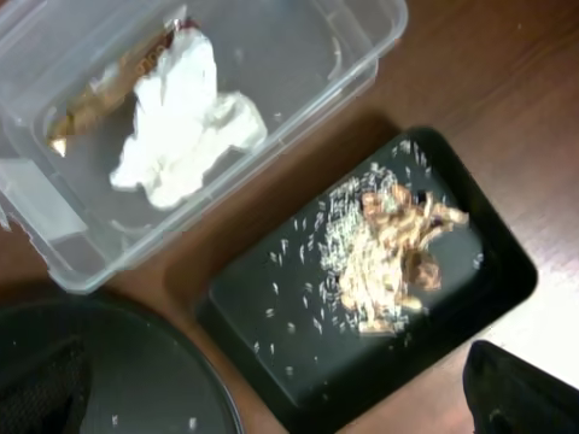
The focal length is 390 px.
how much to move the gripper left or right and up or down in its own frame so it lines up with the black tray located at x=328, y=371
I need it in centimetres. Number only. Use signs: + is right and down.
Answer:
[5.2, 23.5]
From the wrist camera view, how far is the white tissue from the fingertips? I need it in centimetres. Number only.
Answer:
27.4
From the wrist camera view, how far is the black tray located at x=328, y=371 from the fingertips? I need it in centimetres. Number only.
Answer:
32.6
